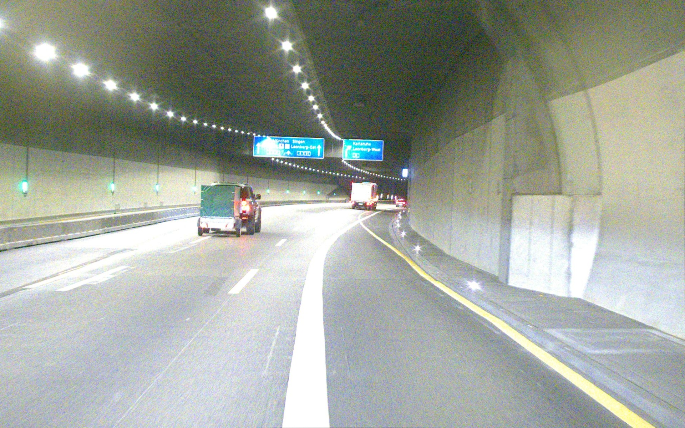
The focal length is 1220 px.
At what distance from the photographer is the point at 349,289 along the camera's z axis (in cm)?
1944

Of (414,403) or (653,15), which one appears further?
(653,15)

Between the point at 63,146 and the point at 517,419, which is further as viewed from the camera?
the point at 63,146

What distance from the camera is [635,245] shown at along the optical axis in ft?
51.5

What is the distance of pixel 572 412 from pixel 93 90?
40.2 metres

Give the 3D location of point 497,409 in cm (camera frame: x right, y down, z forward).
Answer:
(114, 143, 881)

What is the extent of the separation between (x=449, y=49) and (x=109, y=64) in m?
11.7

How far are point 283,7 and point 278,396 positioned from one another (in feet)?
46.9

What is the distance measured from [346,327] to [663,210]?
13.4 feet

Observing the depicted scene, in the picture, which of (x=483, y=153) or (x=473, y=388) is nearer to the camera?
(x=473, y=388)

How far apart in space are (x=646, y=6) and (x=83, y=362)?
7269 mm

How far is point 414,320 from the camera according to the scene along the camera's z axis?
588 inches

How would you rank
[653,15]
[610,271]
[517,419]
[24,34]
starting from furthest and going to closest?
[24,34] > [610,271] > [653,15] > [517,419]

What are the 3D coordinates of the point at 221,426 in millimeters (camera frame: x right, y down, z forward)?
(-773, 1398, 7928)

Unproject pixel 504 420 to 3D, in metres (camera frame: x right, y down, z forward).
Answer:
(1.12, 1.43, 8.37)

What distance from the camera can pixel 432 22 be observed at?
2473cm

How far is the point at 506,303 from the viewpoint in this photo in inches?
661

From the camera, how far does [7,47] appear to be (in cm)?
3246

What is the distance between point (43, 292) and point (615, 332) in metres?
8.67

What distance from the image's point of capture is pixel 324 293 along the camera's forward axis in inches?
739

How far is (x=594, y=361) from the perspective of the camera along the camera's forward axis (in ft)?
35.4

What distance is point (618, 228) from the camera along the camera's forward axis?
16.8m

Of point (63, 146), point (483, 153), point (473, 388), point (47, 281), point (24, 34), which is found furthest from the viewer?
point (63, 146)
